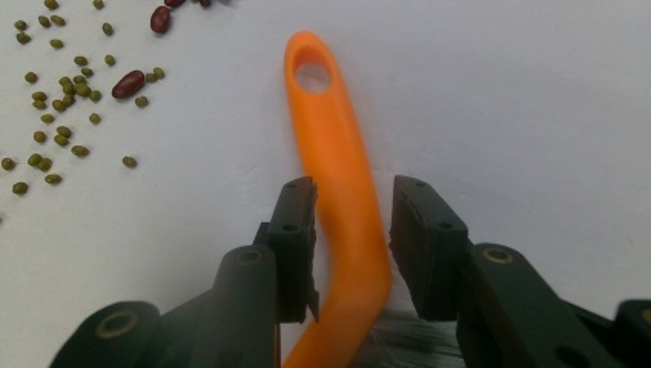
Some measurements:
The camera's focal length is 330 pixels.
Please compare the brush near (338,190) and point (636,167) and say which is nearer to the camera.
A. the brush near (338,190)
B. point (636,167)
A
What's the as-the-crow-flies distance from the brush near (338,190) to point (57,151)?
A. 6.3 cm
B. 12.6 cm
B
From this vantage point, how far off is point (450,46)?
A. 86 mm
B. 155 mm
B
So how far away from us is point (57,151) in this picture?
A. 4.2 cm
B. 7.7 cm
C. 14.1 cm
C
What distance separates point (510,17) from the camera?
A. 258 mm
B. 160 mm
B
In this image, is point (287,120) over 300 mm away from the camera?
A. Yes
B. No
B
